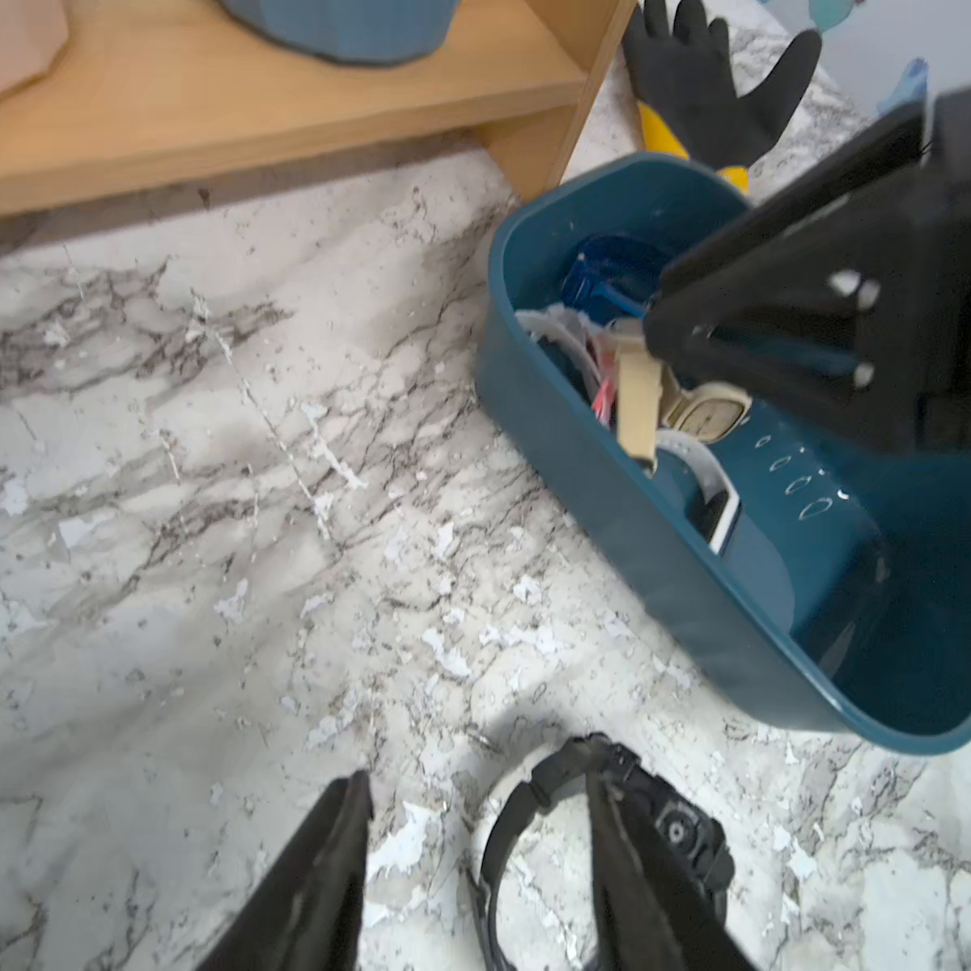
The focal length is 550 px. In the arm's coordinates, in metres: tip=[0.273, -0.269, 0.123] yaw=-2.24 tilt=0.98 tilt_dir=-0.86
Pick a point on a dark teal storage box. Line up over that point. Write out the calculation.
Dark teal storage box: pixel (852, 618)
Going straight down, the gripper lands at: (390, 800)
Gap right in the picture ≈ 0.219 m
Gap up in the picture ≈ 0.073 m
Picture right, in the arm's axes = (cos(yaw), sin(yaw)) = (cos(-2.24), sin(-2.24)) = (-0.620, -0.784)
Picture up, in the arm's axes = (-sin(yaw), cos(yaw)) = (0.784, -0.620)
Move = gap right × picture right + gap up × picture up = 0.219 × (-0.620, -0.784) + 0.073 × (0.784, -0.620) = (-0.079, -0.217) m
New position = tip + move = (0.273, -0.269) + (-0.079, -0.217) = (0.194, -0.486) m
Length of the move = √((-0.079)² + (-0.217)²) = 0.231 m
Already lined up (within 0.02 m)? 0.231 ≥ 0.02, so no
